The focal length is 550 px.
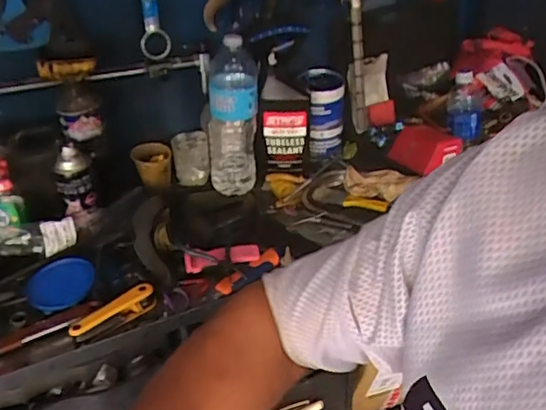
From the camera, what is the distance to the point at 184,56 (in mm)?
1092

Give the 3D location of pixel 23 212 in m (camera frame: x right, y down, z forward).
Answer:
(-0.428, 0.013, 0.952)

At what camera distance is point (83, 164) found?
3.134 feet

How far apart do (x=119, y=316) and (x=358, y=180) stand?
488mm

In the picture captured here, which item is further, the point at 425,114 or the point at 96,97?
the point at 425,114

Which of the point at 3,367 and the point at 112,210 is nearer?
the point at 3,367

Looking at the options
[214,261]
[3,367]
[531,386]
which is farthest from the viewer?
[214,261]

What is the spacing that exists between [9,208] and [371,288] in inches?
30.90

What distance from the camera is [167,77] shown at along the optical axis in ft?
3.540

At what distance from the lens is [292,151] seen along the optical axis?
1143mm

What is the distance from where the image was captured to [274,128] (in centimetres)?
110.5

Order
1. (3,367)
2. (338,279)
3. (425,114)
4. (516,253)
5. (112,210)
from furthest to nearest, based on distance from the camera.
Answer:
(425,114), (112,210), (3,367), (338,279), (516,253)

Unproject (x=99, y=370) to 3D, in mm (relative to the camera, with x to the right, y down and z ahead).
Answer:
(-247, 236, 790)

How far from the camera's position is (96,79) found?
1.028 m

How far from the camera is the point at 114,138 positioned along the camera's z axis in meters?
1.052

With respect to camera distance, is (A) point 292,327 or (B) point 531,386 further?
(A) point 292,327

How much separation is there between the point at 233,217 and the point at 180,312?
24.2cm

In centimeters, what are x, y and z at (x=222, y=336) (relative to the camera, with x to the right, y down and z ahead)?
(-3.7, 9.5, 40.0)

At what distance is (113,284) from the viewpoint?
35.10 inches

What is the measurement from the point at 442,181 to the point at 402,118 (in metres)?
0.984

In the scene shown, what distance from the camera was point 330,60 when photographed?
1.247 metres

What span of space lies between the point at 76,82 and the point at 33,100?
93mm

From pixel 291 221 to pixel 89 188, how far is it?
1.165 ft
